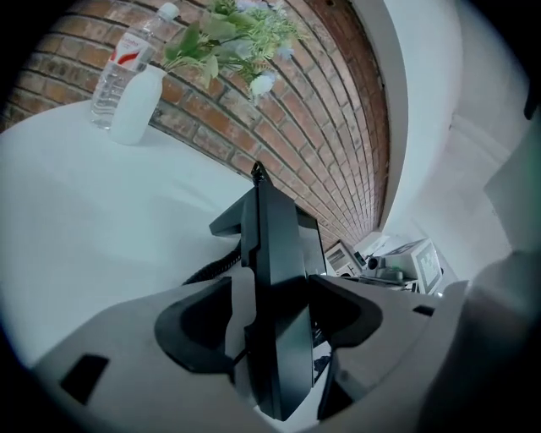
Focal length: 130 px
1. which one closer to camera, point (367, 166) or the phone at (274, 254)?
The phone at (274, 254).
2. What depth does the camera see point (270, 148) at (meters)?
0.386 meters.
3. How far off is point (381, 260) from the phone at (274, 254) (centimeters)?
17.6 centimeters.
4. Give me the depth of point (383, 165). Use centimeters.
71.3 centimeters.
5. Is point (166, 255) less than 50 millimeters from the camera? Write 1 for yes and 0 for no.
0
